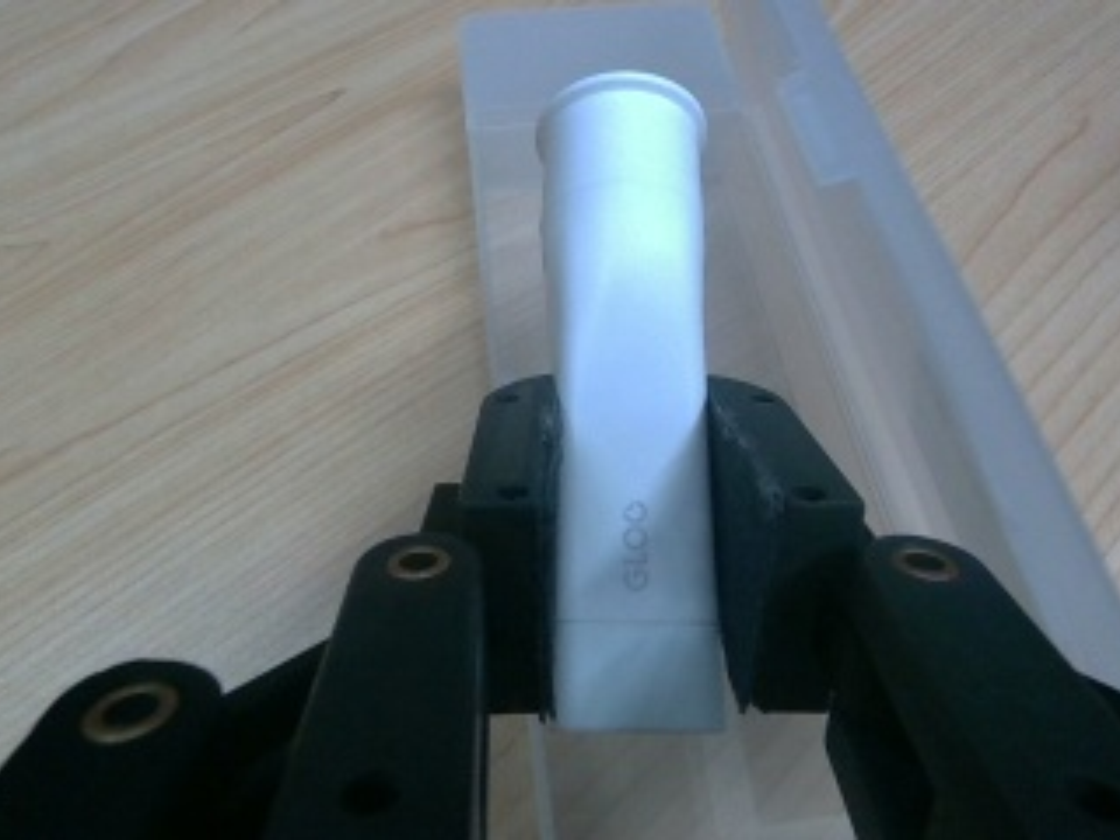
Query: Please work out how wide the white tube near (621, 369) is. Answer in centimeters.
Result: 1.9 cm.
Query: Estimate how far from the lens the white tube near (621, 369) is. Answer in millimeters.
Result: 102 mm.
